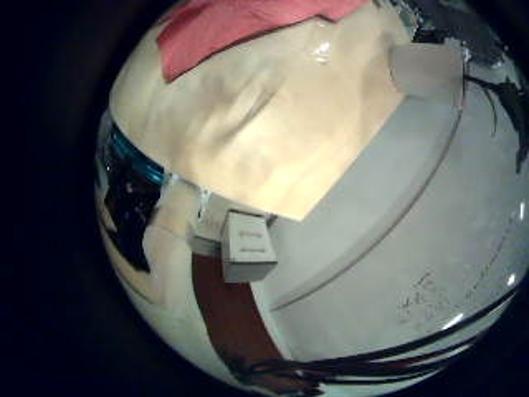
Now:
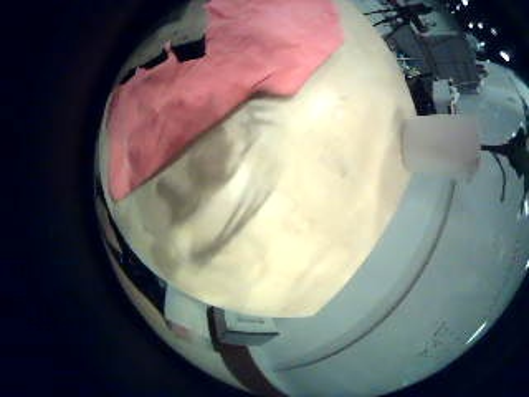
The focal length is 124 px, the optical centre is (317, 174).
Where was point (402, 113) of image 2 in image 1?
[392, 37]
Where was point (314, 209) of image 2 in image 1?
[299, 86]
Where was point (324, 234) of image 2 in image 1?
[309, 112]
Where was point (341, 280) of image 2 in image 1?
[328, 180]
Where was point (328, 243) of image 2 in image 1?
[312, 125]
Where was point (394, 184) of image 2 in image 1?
[382, 95]
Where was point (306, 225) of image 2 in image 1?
[292, 99]
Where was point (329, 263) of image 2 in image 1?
[315, 150]
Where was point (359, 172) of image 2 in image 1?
[341, 68]
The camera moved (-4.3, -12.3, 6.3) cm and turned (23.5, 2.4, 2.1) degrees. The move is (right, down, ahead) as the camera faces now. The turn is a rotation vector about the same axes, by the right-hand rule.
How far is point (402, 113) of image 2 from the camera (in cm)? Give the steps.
In image 1: (392, 37)
Lens distortion: too large to triangulate
Depth by eye ≈ 29.3 cm
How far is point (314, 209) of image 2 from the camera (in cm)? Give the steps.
In image 1: (299, 86)
Lens distortion: too large to triangulate
Depth by eye ≈ 18.3 cm
